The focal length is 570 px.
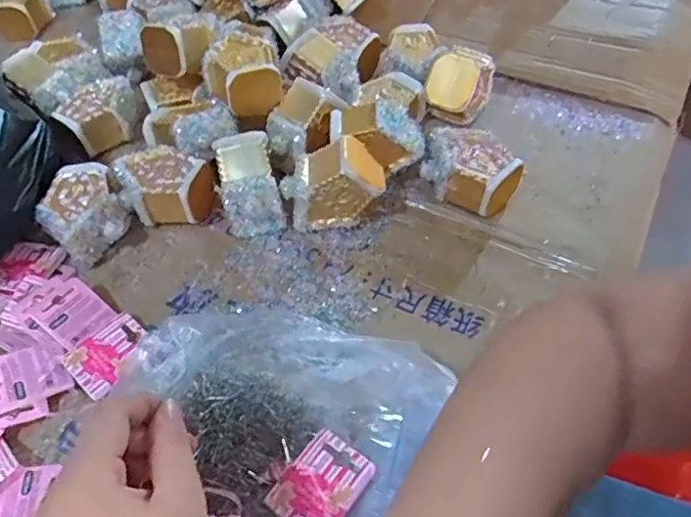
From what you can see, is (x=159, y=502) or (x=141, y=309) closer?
(x=159, y=502)

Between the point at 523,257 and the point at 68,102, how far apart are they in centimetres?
46.7

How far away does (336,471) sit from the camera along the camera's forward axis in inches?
14.08

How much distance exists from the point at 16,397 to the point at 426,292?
1.040 feet

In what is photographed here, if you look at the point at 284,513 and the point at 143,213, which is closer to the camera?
the point at 284,513

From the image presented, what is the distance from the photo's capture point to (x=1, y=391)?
15.84 inches

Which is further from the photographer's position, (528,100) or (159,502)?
(528,100)

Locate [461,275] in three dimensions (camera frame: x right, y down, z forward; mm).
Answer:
(96, 14, 476)

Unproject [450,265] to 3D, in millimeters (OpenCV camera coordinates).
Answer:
(89, 6, 482)

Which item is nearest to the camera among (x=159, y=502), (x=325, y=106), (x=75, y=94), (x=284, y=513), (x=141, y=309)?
(x=159, y=502)

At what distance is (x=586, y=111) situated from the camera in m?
0.592

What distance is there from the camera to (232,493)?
0.356 metres

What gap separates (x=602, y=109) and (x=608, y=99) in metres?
0.016

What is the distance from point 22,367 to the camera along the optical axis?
0.416 metres

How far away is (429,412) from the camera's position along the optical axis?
0.373 m

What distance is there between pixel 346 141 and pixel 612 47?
351 millimetres

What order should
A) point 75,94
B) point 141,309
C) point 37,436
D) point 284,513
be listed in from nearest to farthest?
1. point 284,513
2. point 37,436
3. point 141,309
4. point 75,94

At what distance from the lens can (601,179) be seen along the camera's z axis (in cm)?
53.6

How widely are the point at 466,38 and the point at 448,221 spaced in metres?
0.268

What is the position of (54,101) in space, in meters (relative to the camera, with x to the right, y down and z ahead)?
(-0.293, -0.158, 0.574)

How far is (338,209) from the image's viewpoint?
49.0 cm

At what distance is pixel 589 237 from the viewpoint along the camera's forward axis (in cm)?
49.3

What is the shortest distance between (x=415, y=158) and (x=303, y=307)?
169 mm
